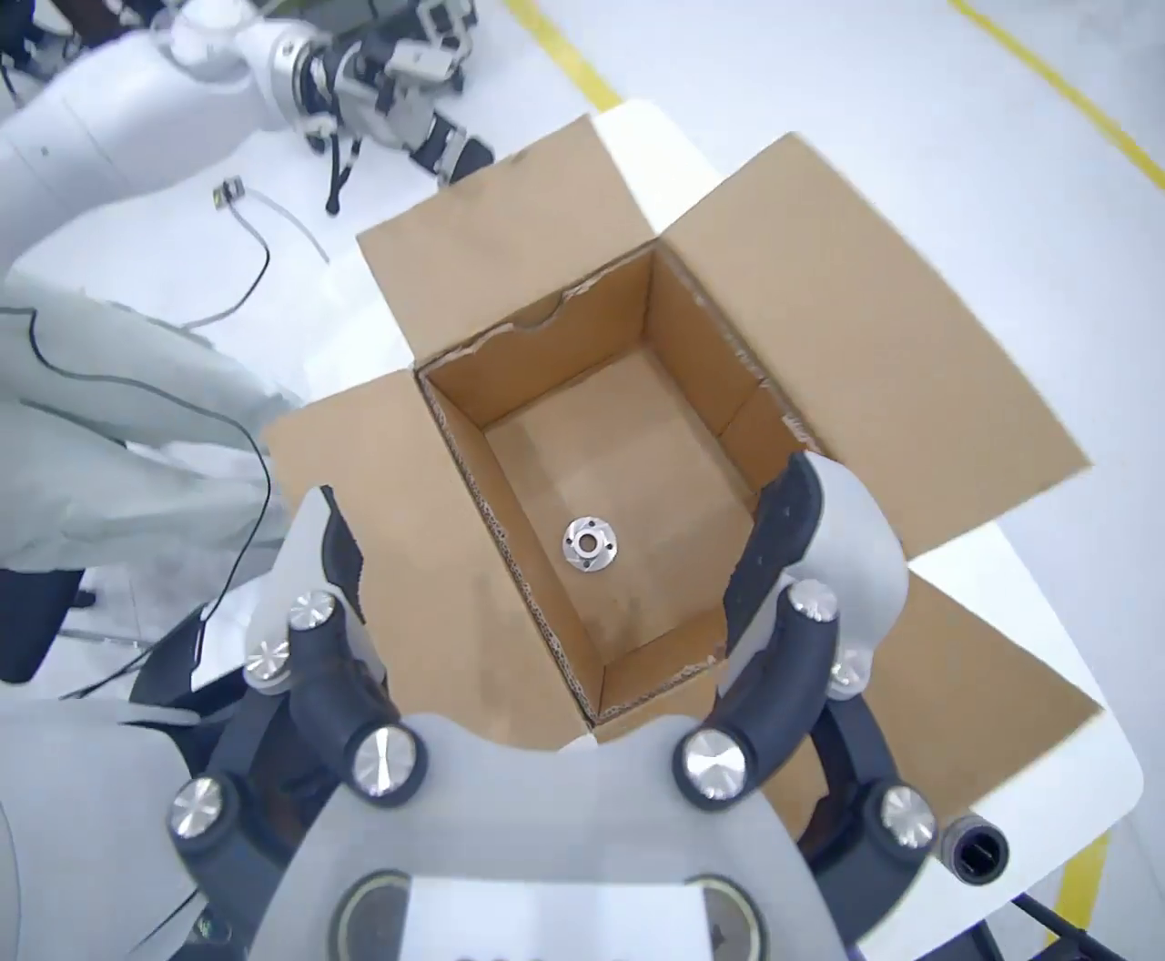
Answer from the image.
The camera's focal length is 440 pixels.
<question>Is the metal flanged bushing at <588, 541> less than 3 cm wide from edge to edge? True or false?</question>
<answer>False.</answer>
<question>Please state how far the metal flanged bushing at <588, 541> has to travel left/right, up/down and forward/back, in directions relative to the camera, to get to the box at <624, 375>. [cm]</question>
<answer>4.4 cm to the right; 18.2 cm up; 4.4 cm forward.</answer>
